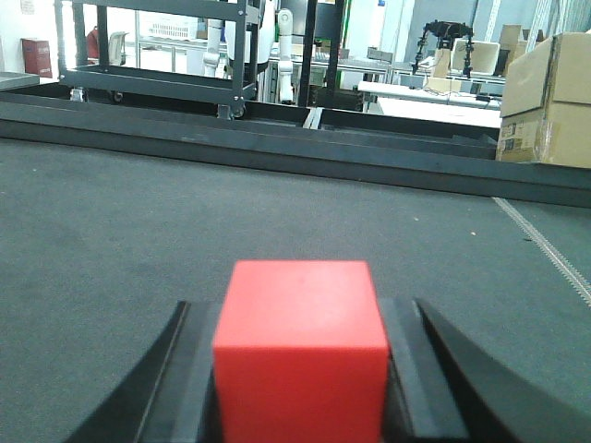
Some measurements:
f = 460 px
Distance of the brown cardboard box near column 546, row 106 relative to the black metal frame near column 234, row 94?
About 102.7 cm
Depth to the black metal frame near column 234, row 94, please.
About 161.0 cm
